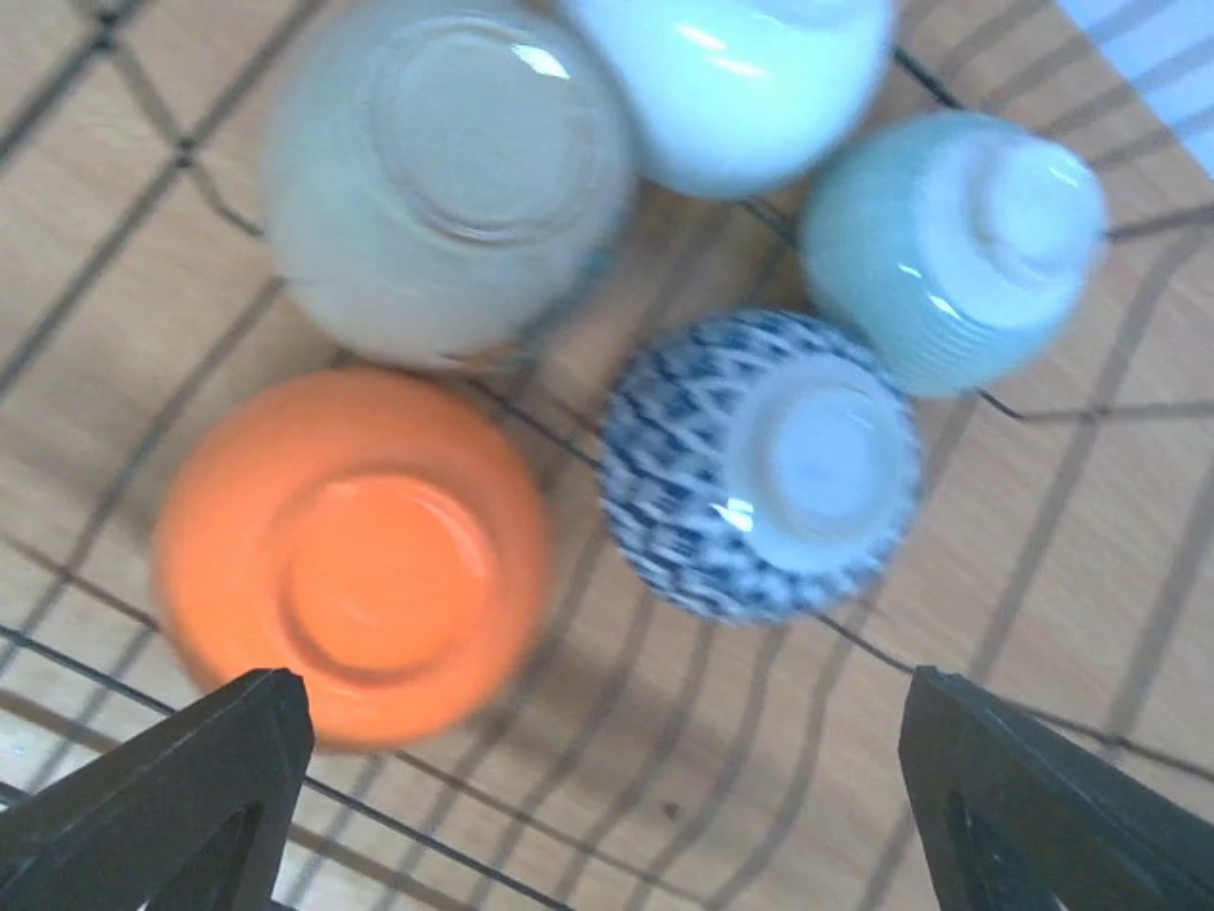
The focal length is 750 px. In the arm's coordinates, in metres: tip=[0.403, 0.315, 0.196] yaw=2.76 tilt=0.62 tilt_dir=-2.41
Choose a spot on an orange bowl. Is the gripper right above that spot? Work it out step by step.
Orange bowl: pixel (351, 551)
Going straight down, the gripper lands at: (485, 615)
Error right in the picture ≈ -0.034 m
Error up in the picture ≈ 0.018 m
Picture right, in the arm's axes = (cos(yaw), sin(yaw)) = (cos(2.76), sin(2.76)) = (-0.928, 0.372)
Picture up, in the arm's axes = (-sin(yaw), cos(yaw)) = (-0.372, -0.928)
Move = error right × picture right + error up × picture up = -0.034 × (-0.928, 0.372) + 0.018 × (-0.372, -0.928) = (0.025, -0.029) m
New position = tip + move = (0.403, 0.315) + (0.025, -0.029) = (0.428, 0.286) m
Distance to move = √(0.025² + (-0.029)²) = 0.038 m
Lined up (within 0.02 m)? 0.038 ≥ 0.02, so no
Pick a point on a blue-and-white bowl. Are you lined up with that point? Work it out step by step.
Blue-and-white bowl: pixel (759, 465)
Going straight down, the gripper lands at: (485, 615)
Error right in the picture ≈ 0.079 m
Error up in the picture ≈ 0.041 m
Picture right, in the arm's axes = (cos(yaw), sin(yaw)) = (cos(2.76), sin(2.76)) = (-0.928, 0.372)
Picture up, in the arm's axes = (-sin(yaw), cos(yaw)) = (-0.372, -0.928)
Move = error right × picture right + error up × picture up = 0.079 × (-0.928, 0.372) + 0.041 × (-0.372, -0.928) = (-0.089, -0.009) m
New position = tip + move = (0.403, 0.315) + (-0.089, -0.009) = (0.314, 0.306) m
Distance to move = √((-0.089)² + (-0.009)²) = 0.089 m
Lined up (within 0.02 m)? 0.089 ≥ 0.02, so no
